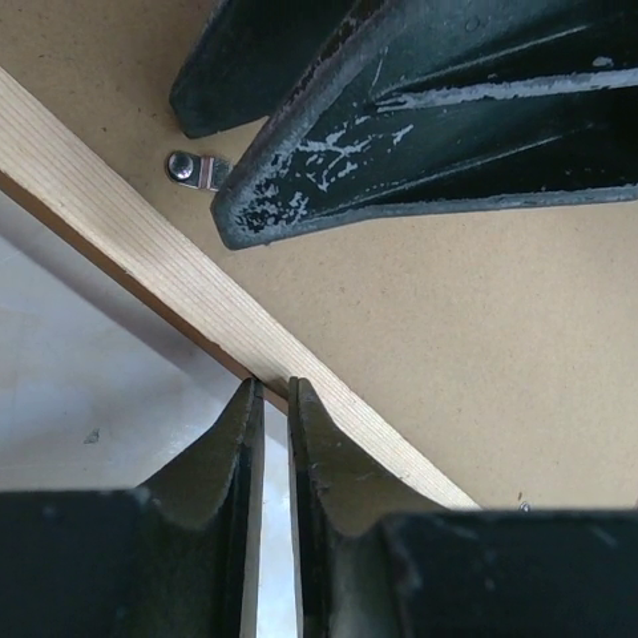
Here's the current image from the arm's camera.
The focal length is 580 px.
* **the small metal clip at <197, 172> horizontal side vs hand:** left
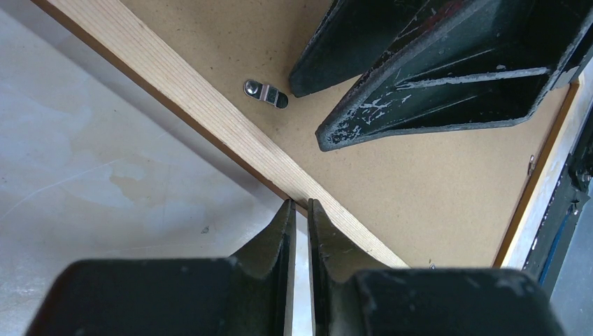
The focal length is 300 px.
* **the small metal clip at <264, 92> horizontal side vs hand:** left
